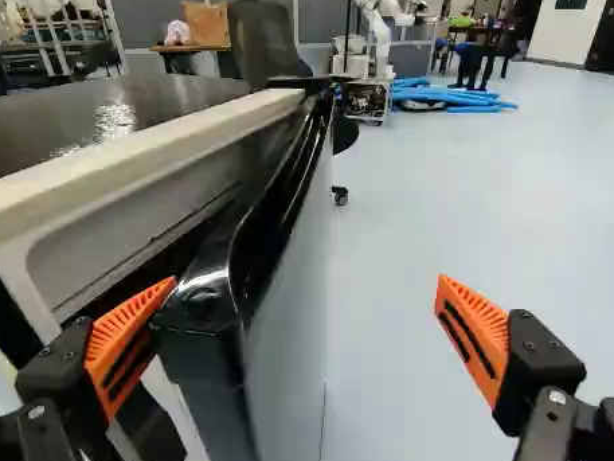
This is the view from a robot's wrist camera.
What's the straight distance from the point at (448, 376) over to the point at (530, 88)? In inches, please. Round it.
203 inches

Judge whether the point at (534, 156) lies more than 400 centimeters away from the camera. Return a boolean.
false

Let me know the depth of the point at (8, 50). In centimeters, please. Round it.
399 centimeters

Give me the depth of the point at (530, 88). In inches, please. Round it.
176 inches

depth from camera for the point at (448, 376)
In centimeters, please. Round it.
93 centimeters

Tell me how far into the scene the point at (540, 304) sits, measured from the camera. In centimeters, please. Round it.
115 centimeters

